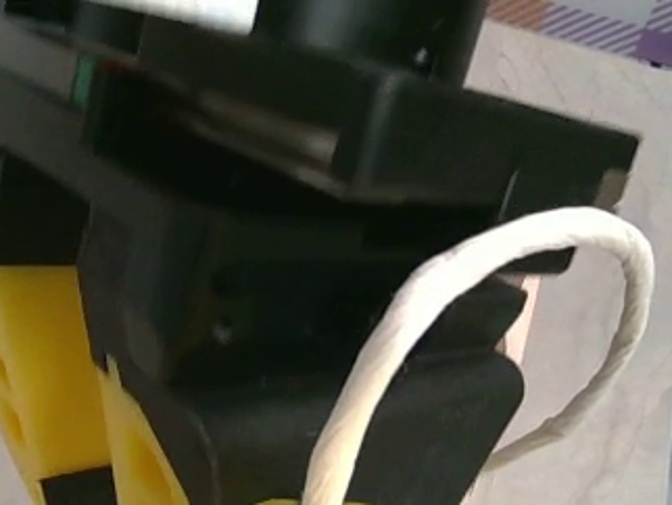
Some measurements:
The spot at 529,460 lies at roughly 17.7 inches from the camera.
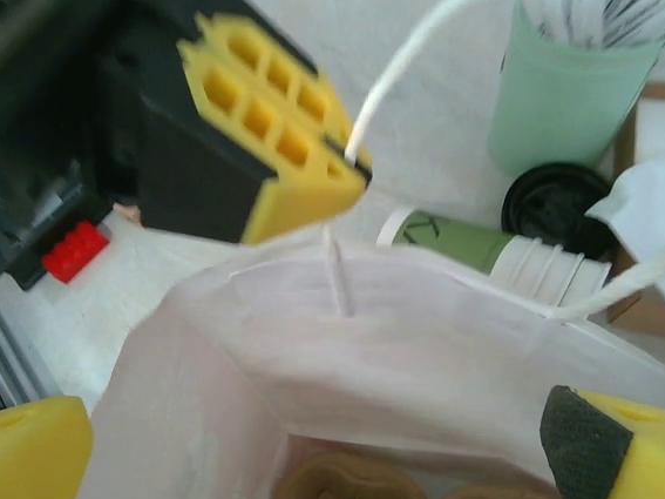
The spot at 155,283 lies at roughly 18.1 inches from the camera.
